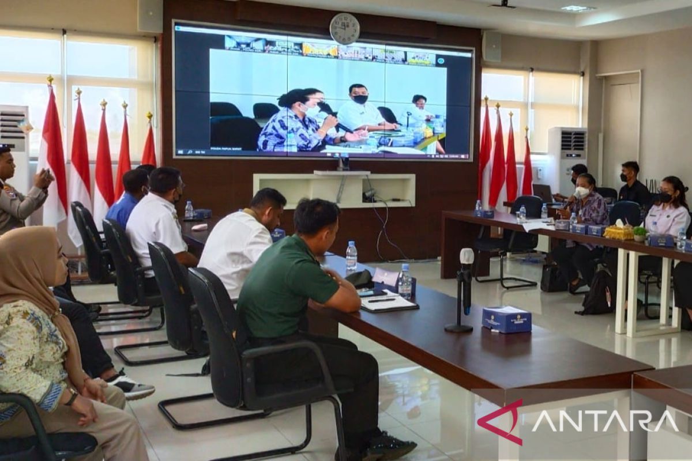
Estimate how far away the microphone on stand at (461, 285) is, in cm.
268.9
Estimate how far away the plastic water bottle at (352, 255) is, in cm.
405.9
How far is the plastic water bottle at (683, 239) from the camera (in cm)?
487.1
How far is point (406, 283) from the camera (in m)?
3.38
